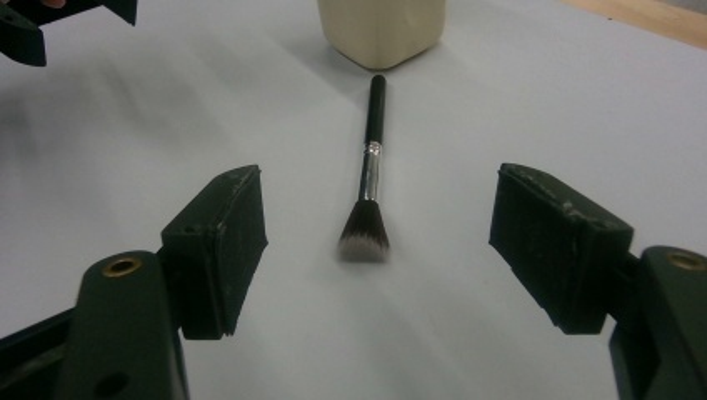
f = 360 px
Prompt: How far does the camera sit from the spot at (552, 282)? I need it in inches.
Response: ~3.2 in

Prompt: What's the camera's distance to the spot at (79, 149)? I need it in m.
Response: ~0.262 m

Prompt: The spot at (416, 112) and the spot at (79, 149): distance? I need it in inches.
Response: ~9.7 in

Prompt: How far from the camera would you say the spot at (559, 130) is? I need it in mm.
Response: ~230 mm

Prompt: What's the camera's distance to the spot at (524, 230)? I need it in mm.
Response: ~90 mm

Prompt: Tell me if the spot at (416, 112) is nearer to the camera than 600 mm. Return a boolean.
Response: true

